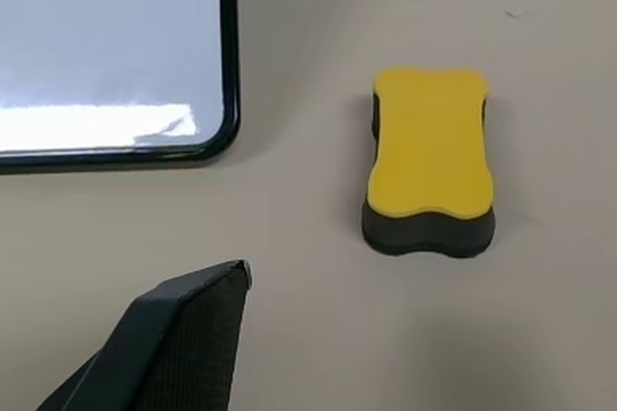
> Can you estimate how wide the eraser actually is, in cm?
~3.3 centimetres
